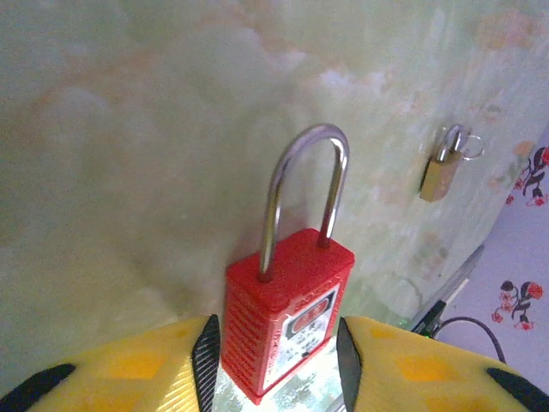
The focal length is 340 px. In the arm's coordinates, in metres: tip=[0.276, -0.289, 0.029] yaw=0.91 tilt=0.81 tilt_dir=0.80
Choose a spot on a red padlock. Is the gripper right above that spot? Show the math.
Red padlock: at (287, 299)
Spot straight below the gripper: (278, 311)
Error right in the picture ≈ 0.000 m
Error up in the picture ≈ 0.006 m
Picture right, in the arm's axes = (cos(yaw), sin(yaw)) = (cos(0.91), sin(0.91)) = (0.614, 0.790)
Picture up, in the arm's axes = (-sin(yaw), cos(yaw)) = (-0.790, 0.614)
Move = error right * picture right + error up * picture up = 0.000 * (0.614, 0.790) + 0.006 * (-0.790, 0.614) = (-0.005, 0.004) m
Target = tip + move = (0.276, -0.289) + (-0.005, 0.004) = (0.271, -0.285) m
Distance to move = sqrt((-0.005)^2 + 0.004^2) = 0.006 m
Lined up (within 0.02 m)? 0.006 < 0.02, so yes
